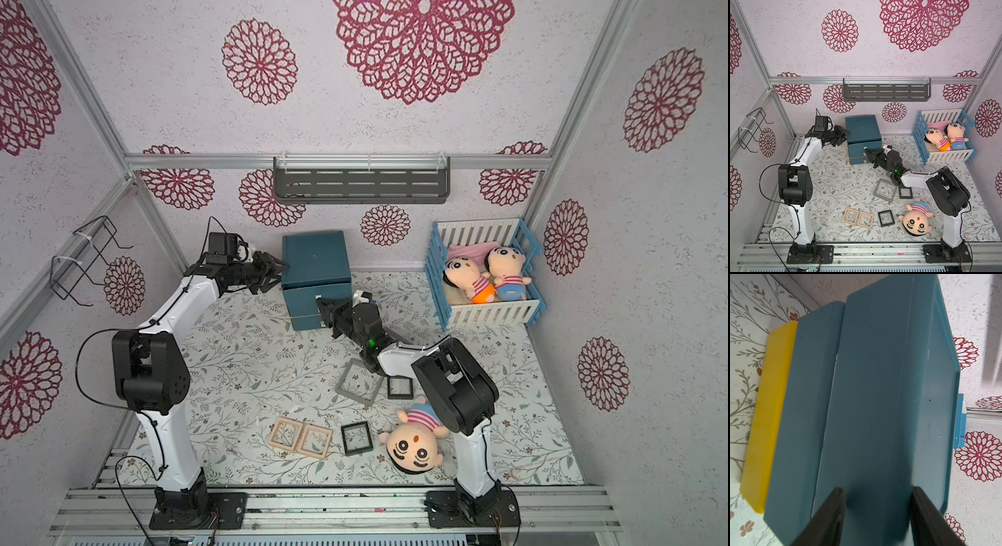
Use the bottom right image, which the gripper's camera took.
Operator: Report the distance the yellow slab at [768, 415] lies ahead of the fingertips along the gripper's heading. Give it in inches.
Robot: About 3.3 in
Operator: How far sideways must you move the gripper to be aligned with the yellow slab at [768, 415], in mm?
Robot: Left by 123 mm
